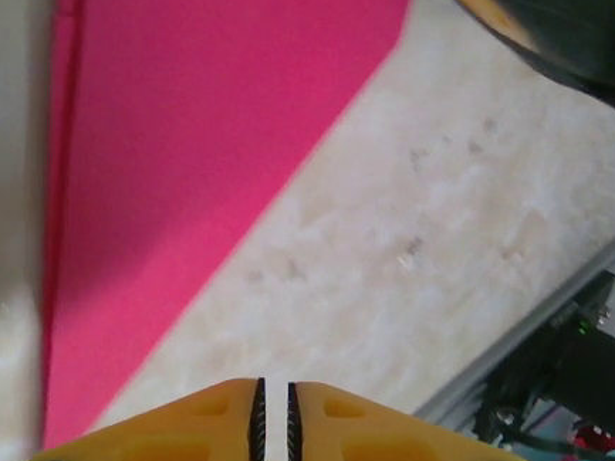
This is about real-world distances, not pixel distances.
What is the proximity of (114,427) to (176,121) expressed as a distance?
58 millimetres

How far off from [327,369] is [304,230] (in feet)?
0.21

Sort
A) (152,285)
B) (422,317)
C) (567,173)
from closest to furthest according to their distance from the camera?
(152,285)
(422,317)
(567,173)

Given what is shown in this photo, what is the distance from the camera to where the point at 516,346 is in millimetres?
370

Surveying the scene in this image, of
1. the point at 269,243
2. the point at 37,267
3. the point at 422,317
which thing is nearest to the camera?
the point at 37,267

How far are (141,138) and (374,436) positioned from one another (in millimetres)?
65

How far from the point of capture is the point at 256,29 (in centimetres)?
11.1

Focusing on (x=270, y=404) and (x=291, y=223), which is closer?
(x=291, y=223)

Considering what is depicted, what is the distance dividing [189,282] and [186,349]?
0.02 metres

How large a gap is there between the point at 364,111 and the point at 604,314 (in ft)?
1.43

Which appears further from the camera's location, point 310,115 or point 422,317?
point 422,317

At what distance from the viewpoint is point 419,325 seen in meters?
0.24

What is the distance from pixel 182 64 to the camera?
102 mm

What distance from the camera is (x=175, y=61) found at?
100 mm

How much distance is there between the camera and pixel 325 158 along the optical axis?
0.479 ft

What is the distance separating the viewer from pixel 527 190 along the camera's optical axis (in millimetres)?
266

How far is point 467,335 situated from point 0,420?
0.23 metres

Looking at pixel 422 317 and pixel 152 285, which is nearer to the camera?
pixel 152 285

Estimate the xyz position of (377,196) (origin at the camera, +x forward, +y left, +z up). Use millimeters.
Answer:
(171, -21, 10)

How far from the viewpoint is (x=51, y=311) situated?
0.10 meters

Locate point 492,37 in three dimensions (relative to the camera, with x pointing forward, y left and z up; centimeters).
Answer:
(18.3, -6.0, 6.3)

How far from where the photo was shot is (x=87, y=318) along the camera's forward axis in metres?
0.11

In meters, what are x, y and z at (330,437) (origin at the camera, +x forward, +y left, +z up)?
(0.072, -0.003, -0.026)
